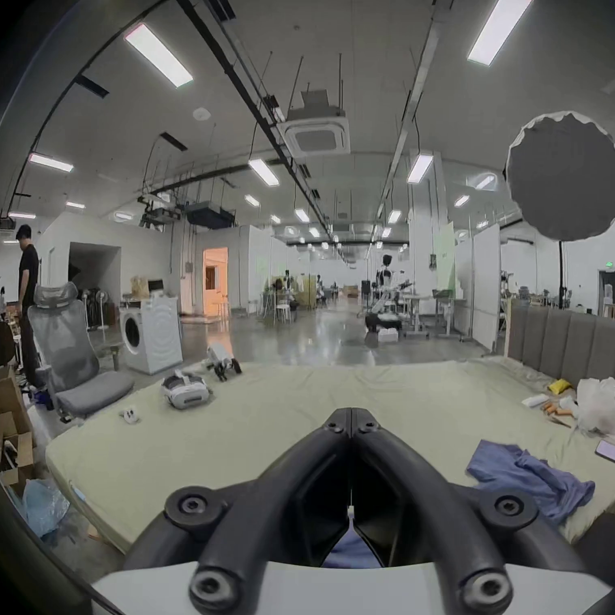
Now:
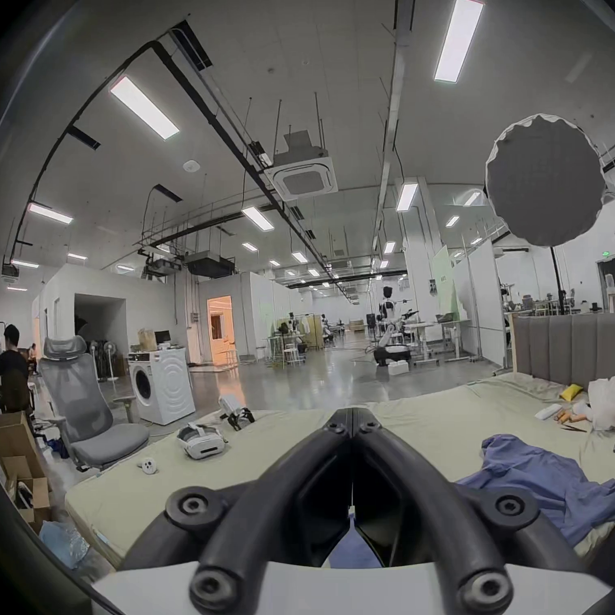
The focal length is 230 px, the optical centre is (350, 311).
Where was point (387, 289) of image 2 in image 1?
[387, 257]
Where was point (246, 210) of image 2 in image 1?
[252, 162]
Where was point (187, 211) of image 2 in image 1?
[191, 160]
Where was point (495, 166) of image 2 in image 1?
[518, 151]
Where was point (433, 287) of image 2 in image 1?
[433, 262]
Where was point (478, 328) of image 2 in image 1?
[472, 309]
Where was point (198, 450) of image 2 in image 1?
[182, 400]
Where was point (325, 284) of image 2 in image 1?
[324, 245]
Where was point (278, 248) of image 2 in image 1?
[281, 204]
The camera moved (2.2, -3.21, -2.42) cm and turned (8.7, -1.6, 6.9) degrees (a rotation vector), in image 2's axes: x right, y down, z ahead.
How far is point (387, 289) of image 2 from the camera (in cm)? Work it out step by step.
Match in image 1: (387, 257)
Lens distortion: small
Corrected for the turn = (387, 257) rotated by (-8.7, 1.6, -6.9) degrees = (388, 288)
Parallax in x = 388 - 387 = 1 px, too small to triangulate
Estimated depth ~ 463.2 cm
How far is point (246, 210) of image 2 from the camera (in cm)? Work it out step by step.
Match in image 1: (252, 162)
Lens distortion: too large to triangulate
Estimated depth ~ 403.3 cm
